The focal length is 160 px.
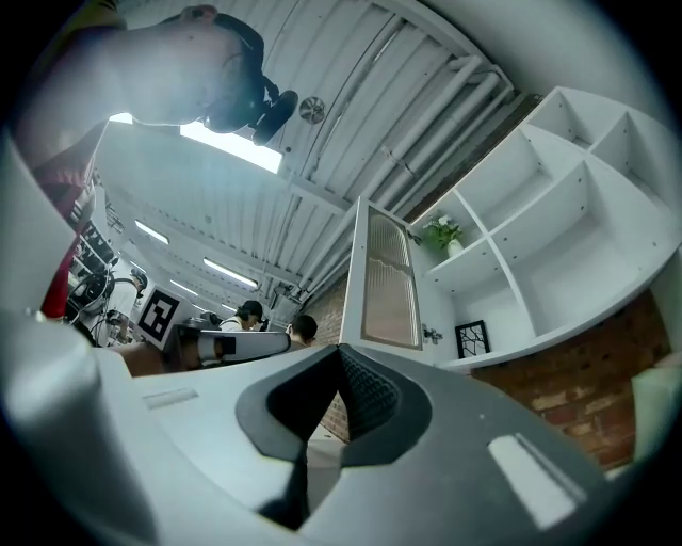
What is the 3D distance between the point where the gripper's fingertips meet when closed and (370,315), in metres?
0.299

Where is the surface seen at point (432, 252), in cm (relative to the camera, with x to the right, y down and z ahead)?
(44.6, -8.1, 73.6)

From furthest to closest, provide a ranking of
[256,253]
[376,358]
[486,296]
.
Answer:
1. [256,253]
2. [486,296]
3. [376,358]

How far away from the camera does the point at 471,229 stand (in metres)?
0.661

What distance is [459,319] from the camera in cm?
56.1

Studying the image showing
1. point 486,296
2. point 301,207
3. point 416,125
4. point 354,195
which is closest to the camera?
point 486,296

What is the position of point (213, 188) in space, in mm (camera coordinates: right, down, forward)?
(-1771, -1111, 1742)

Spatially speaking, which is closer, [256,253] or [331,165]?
[331,165]

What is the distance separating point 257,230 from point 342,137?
5.962 feet

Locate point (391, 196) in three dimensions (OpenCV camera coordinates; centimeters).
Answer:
(41.6, -60.2, 125.3)

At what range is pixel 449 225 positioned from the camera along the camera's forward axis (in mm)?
632

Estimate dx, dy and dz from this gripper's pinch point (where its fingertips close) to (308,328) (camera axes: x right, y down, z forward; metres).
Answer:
(-0.202, 0.324, 0.853)

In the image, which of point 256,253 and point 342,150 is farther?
point 256,253

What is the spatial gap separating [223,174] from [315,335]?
2503 millimetres

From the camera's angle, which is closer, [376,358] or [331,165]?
[376,358]

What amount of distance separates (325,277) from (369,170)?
1.504m

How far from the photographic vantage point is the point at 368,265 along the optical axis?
47.9cm

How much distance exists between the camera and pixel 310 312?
3017mm

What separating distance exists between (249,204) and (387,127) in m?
1.868

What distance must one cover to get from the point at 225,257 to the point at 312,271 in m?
2.165

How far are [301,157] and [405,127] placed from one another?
40.47 inches

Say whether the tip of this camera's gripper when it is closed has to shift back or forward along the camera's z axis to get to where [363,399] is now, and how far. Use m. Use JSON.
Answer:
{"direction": "back", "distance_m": 0.031}

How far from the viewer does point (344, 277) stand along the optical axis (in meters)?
2.164

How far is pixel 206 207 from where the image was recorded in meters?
2.007

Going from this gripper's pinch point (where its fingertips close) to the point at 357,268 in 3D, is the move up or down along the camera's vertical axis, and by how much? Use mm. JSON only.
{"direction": "up", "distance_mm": 54}

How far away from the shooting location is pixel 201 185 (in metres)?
1.696

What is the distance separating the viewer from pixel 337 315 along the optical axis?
1.868 metres
